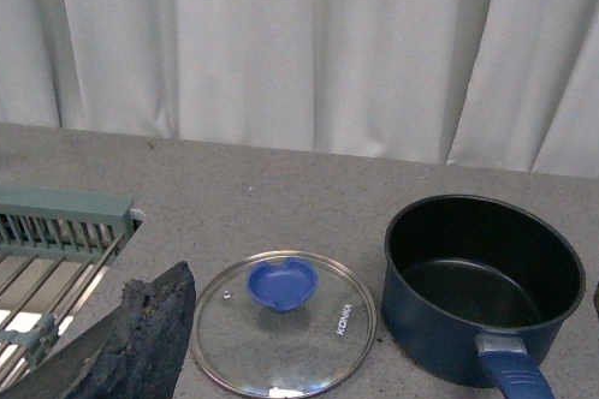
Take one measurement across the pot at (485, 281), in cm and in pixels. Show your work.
Physical size ≈ 13.5 cm
Opposite edges: (391, 332), (554, 334)
Size in pixels = √((554 - 391)² + (334 - 332)²) = 163 px
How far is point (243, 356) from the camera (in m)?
0.415
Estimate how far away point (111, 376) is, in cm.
6.9
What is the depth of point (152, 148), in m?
0.707
